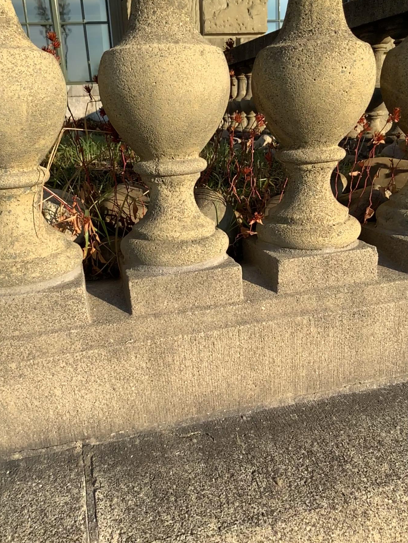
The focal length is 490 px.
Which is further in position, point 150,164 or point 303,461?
point 150,164

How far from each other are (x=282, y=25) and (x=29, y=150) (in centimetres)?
47

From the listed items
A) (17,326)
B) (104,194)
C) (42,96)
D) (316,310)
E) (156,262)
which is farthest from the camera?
(104,194)

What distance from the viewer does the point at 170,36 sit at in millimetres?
693

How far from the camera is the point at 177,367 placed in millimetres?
791

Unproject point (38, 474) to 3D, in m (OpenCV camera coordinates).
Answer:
(-0.25, 0.30, 0.72)

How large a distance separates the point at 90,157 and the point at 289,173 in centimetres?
40

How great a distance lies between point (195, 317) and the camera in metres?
0.79

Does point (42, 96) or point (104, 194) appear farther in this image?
point (104, 194)

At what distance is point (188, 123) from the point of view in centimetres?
72

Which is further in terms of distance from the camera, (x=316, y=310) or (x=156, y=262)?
(x=316, y=310)

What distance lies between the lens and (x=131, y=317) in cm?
77

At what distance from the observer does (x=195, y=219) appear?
81 cm

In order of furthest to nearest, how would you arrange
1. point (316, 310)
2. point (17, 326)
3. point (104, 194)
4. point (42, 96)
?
point (104, 194) → point (316, 310) → point (17, 326) → point (42, 96)

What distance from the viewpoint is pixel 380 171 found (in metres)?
1.02

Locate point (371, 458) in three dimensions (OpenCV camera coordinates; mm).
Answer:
(257, 288, 750)

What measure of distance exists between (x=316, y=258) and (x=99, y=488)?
503 millimetres

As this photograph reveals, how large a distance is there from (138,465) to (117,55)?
0.61m

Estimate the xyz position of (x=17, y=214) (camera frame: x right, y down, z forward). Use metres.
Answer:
(-0.28, -0.09, 0.73)

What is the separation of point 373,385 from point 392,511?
0.86 feet

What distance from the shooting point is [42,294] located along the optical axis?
736 mm

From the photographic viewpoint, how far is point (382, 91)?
90 cm

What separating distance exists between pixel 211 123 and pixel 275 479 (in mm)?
545
